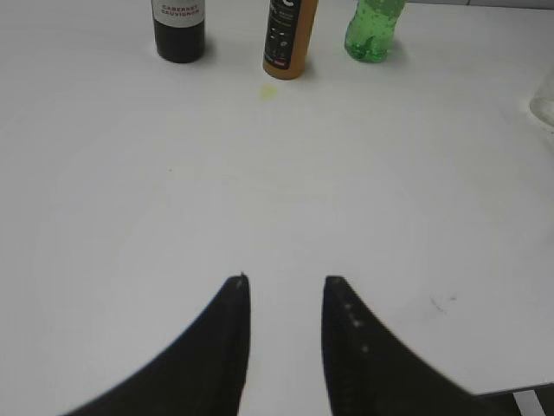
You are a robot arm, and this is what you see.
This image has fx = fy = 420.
**Question:** Up-down offset from the TCP line to the bottle near (291, 16), per the wrist camera, in cm? Round it.
**Answer:** 9 up

**Question:** How far must the end effector move forward until its tips are level with the bottle near (291, 16), in cm? Round it.
**Answer:** 39

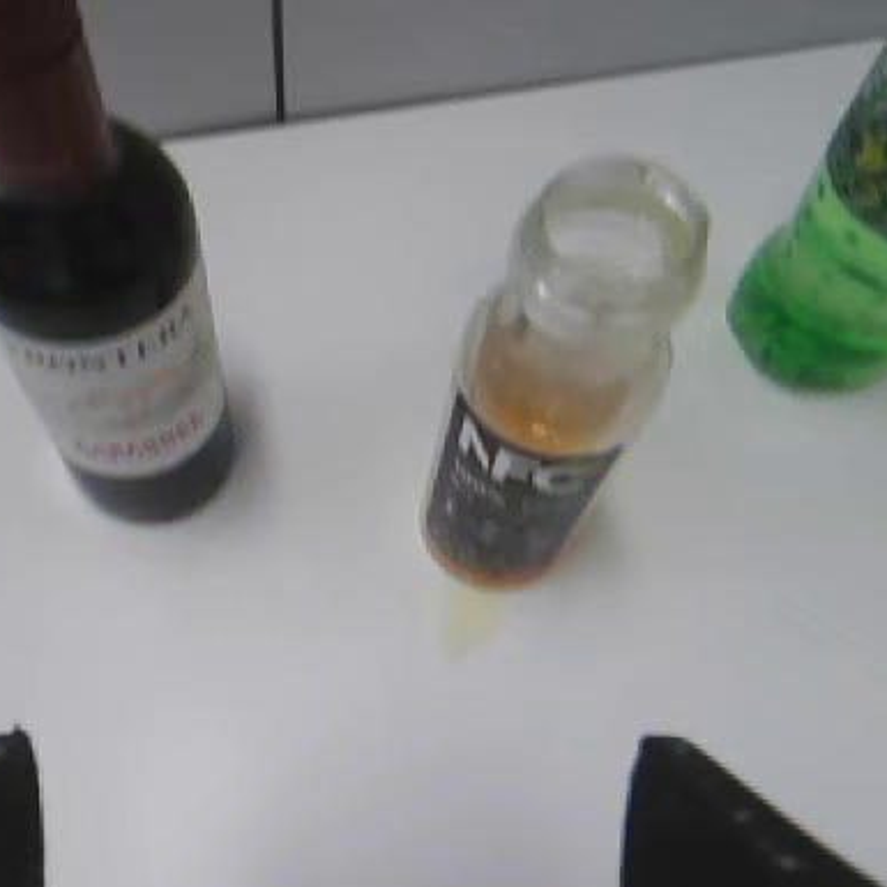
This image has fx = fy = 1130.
**Question:** Up-down offset from the TCP line to the bottle near (79, 259), per the wrist camera, in cm? Round it.
**Answer:** 4 up

**Question:** How far must the end effector move forward until its tips are level with the bottle near (79, 259), in cm? Round it.
**Answer:** 16

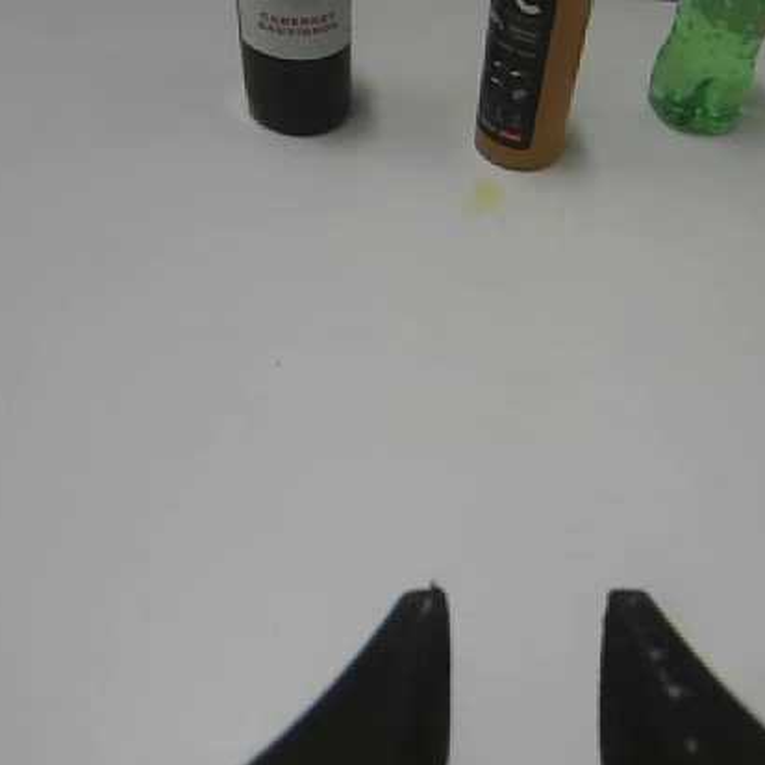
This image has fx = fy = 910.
**Question:** Up-down offset from the TCP line to the bottle near (293, 41), per the wrist camera, in cm? Round it.
**Answer:** 9 up

**Question:** How far must the end effector move forward until its tips are level with the bottle near (293, 41), in cm? Round it.
**Answer:** 41

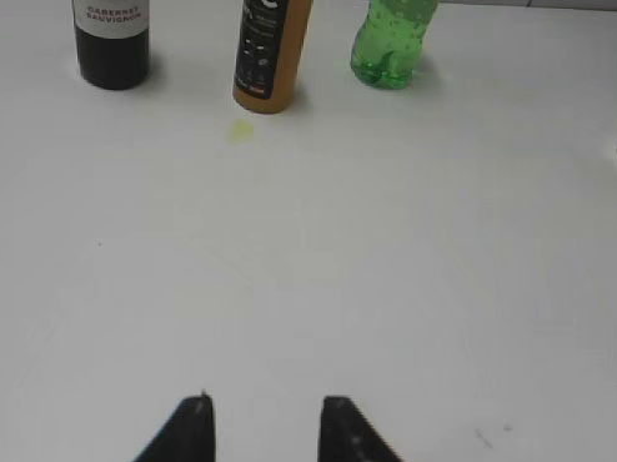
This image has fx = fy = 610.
**Question:** Up-down offset from the TCP line to the bottle near (110, 26), per the wrist camera, in cm? Round it.
**Answer:** 9 up

**Question:** How far must the end effector move forward until its tips are level with the bottle near (110, 26), in cm? Round it.
**Answer:** 41

